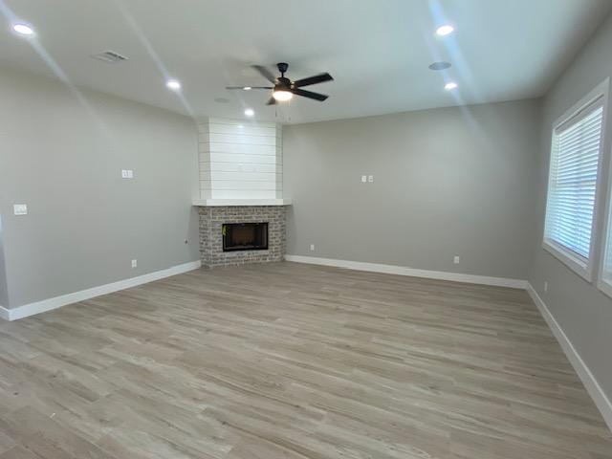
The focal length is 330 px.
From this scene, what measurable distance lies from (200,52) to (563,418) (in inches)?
162

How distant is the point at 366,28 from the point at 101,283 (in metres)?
4.56

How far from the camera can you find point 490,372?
105 inches

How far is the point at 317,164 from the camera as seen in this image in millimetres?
6344

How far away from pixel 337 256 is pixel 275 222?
141 centimetres

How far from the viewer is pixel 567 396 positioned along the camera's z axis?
234 cm

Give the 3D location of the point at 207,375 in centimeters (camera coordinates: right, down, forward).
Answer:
(-79, 116, 260)

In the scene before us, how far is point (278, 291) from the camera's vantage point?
15.7ft

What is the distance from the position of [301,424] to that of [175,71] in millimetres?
3683

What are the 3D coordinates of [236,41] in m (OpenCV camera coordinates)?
(-0.62, -1.69, 2.93)

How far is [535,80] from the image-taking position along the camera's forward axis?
3906 mm

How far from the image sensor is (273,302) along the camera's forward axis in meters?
4.30

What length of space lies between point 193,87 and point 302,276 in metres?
3.29

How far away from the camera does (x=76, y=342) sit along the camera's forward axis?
123 inches

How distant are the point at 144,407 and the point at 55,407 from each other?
0.59 m

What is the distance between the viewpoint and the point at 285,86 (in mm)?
3371

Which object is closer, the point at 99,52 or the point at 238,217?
the point at 99,52

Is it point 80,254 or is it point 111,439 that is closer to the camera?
point 111,439

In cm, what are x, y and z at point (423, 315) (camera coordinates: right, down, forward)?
(140, 103, 391)

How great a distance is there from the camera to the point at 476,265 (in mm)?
5234

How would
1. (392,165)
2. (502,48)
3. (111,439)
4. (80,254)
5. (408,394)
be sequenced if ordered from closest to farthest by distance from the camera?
(111,439) → (408,394) → (502,48) → (80,254) → (392,165)

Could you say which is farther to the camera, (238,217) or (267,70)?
(238,217)

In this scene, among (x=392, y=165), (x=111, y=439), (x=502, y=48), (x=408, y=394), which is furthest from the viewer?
(x=392, y=165)
